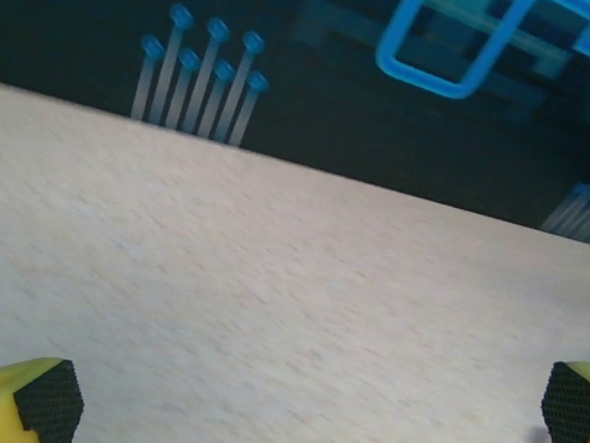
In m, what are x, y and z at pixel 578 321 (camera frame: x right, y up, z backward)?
(0.347, -0.122, -0.582)

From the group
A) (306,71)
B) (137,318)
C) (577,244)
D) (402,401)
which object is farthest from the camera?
(577,244)

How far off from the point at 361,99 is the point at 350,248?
173mm

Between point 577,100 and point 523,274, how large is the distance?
8.99 inches

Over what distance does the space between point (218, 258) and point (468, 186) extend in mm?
393

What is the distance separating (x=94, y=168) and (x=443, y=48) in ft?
1.26

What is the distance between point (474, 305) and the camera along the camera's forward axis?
52.2cm

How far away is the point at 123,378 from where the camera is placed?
311mm

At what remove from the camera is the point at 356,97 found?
0.55 metres

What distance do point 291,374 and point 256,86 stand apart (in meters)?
0.31

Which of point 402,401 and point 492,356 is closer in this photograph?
point 402,401

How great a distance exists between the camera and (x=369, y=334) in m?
0.43

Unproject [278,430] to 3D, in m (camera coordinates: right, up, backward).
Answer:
(-0.011, -0.140, -0.327)

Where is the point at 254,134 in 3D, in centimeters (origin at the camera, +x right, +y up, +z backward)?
(-4.7, 10.2, -55.9)

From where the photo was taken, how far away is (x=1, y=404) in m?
0.07

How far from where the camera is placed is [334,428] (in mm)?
344

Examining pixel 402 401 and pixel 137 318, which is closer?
pixel 137 318

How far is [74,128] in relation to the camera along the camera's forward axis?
476 millimetres

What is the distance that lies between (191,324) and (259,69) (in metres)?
0.28

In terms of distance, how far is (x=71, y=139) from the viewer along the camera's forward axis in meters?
0.46

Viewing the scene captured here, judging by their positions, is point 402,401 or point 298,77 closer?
point 402,401

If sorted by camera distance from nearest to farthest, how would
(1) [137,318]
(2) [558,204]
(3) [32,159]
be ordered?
(1) [137,318], (3) [32,159], (2) [558,204]

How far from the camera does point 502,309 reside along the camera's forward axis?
1.755 ft
